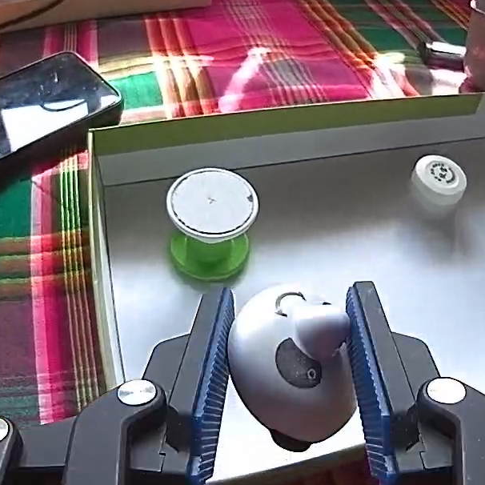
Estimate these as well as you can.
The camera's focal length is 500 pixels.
To correct an aim that landed on the white round gadget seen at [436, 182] when the white lid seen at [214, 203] was the target, which way in the image should it move, right or left?

Left

Suppose the white lid leans over sideways onto the white round gadget. Which side of the white lid should be propped, left or right, camera's view?

Right

